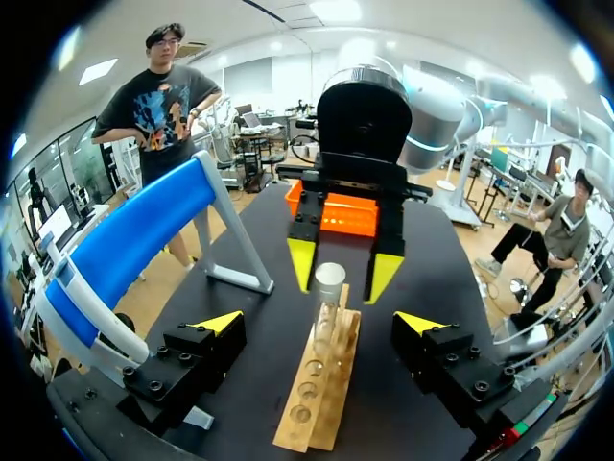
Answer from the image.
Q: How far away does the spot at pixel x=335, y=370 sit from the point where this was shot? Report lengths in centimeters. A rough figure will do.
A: 26
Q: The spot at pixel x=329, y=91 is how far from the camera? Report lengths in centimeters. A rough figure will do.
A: 10
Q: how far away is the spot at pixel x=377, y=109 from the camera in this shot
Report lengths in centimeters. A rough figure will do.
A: 11
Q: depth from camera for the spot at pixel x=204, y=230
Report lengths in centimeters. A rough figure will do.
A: 34
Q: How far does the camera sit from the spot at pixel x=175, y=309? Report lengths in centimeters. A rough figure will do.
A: 33
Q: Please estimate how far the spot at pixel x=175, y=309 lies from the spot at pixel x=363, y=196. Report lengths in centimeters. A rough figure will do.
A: 42
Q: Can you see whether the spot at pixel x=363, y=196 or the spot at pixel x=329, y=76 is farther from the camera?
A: spot at pixel x=329, y=76
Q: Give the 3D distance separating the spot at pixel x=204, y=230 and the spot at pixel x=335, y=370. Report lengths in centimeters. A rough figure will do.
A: 32
